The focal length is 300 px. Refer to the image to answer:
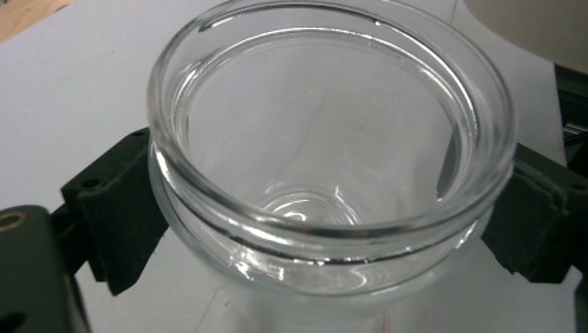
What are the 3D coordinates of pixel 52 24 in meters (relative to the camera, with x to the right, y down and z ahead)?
(-0.249, -0.147, 0.308)

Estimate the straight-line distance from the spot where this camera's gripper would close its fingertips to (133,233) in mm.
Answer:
60

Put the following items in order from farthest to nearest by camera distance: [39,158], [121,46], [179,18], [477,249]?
1. [179,18]
2. [121,46]
3. [39,158]
4. [477,249]

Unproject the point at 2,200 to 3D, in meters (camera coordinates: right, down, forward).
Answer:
(-0.192, 0.022, 0.197)

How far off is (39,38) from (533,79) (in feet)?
1.602

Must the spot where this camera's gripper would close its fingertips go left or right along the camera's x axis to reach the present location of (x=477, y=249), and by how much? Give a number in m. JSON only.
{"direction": "right", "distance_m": 0.114}

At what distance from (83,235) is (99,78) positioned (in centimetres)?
25.3

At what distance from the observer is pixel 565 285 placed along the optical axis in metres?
0.184

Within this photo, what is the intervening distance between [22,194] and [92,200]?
19.4cm

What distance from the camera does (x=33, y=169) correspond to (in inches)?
8.29

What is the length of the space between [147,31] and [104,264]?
30.9 centimetres

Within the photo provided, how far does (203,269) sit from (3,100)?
0.229 meters

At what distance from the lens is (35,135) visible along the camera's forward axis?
0.228 metres

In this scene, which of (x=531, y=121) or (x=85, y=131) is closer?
(x=85, y=131)

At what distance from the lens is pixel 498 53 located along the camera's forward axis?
1.029 ft

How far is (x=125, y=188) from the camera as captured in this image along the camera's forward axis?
0.071 meters

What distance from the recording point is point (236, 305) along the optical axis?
6.60 inches

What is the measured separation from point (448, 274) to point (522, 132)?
156 millimetres

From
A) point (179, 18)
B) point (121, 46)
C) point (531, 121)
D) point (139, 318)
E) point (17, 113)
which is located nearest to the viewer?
point (139, 318)

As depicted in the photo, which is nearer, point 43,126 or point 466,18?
point 43,126

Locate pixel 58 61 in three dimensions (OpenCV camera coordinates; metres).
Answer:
(-0.218, -0.097, 0.276)

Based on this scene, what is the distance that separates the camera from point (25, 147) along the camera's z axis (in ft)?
0.726

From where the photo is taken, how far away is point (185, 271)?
177 mm

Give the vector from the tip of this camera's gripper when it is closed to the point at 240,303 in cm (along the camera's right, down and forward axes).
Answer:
(-3.5, 8.1, 6.1)

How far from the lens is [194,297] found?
6.65 inches

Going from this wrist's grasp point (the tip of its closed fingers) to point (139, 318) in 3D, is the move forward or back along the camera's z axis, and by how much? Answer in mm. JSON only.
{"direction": "forward", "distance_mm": 54}

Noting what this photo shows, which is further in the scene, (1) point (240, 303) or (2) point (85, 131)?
(2) point (85, 131)
